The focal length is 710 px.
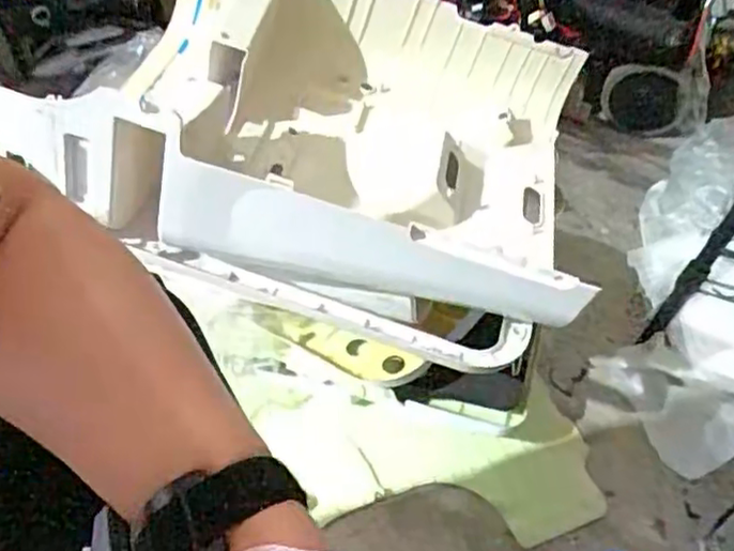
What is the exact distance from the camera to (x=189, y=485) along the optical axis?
10.52 inches

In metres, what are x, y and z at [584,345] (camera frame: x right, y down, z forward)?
(0.302, 0.096, 1.019)

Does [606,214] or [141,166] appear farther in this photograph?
[606,214]

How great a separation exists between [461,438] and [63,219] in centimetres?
65.9

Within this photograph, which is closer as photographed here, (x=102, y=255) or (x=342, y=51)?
(x=102, y=255)

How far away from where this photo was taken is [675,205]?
96.6cm

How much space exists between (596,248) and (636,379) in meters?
0.21

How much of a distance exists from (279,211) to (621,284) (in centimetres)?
57.9

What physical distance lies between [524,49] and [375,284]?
422 millimetres

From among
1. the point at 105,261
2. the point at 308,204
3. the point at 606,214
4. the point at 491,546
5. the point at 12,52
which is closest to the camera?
the point at 105,261

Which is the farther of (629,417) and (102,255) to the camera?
(629,417)

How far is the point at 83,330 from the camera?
29.3cm

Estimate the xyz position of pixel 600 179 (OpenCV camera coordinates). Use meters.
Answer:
(0.382, -0.159, 1.189)

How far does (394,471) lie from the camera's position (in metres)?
0.88

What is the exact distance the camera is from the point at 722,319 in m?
0.86

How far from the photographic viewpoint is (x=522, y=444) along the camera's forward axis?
0.90 m

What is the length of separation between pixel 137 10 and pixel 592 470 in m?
1.19

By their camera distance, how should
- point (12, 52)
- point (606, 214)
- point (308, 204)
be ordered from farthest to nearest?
1. point (12, 52)
2. point (606, 214)
3. point (308, 204)

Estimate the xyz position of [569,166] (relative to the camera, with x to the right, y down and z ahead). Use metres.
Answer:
(0.333, -0.181, 1.192)

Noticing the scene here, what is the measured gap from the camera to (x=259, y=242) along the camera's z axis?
676 mm

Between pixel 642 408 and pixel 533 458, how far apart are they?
0.18 metres

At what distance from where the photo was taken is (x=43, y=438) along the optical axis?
1.023ft

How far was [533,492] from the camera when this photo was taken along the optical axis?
34.22 inches
